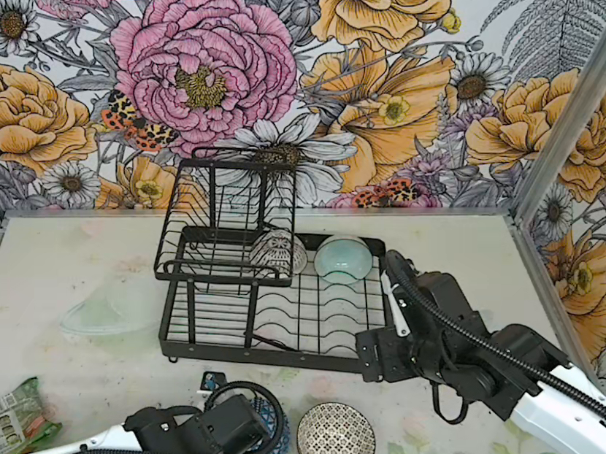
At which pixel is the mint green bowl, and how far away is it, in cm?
(331, 261), 109.5 cm
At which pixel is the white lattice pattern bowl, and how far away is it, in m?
(289, 255), 0.833 m
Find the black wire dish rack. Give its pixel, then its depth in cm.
(234, 271), 87.0 cm
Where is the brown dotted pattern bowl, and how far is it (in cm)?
(336, 441), 87.6 cm
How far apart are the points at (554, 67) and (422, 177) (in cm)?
31.6
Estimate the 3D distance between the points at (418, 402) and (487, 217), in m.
0.529
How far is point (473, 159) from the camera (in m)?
1.176
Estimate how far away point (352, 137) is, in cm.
112.7
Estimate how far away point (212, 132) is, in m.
1.122
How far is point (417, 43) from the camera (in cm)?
98.0
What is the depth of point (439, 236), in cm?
121.8
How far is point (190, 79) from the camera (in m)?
1.035
